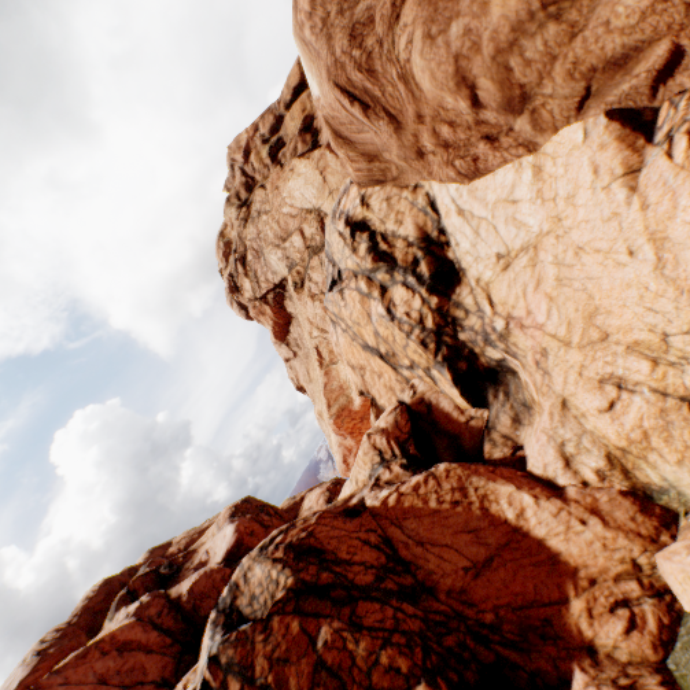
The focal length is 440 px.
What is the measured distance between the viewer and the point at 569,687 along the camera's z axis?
6227 millimetres

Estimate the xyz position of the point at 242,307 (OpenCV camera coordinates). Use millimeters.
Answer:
(-9549, -3485, 40530)

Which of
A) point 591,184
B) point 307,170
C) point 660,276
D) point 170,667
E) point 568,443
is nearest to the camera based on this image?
point 660,276

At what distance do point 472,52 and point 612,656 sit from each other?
10630 millimetres

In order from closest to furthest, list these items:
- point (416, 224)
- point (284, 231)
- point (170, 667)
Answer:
point (416, 224) → point (284, 231) → point (170, 667)

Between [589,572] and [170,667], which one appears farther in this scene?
[170,667]

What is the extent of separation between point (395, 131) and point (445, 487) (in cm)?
924

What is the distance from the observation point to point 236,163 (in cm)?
3749

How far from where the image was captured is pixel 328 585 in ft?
28.1

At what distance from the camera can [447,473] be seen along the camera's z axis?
1049cm

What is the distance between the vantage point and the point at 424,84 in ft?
33.1

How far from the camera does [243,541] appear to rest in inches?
1948

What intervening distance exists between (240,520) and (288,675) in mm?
48813

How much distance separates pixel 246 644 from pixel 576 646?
552cm

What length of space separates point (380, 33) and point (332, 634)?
503 inches

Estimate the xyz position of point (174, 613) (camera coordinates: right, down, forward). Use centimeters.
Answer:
(-1682, 2651, 4364)

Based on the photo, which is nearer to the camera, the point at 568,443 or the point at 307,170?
the point at 568,443

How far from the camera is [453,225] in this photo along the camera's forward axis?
40.7ft

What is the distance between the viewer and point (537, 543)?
8127mm

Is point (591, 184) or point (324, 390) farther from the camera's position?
point (324, 390)

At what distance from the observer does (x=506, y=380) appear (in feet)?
38.7

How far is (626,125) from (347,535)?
388 inches

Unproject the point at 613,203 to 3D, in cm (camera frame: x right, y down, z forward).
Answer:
(476, -251, 779)
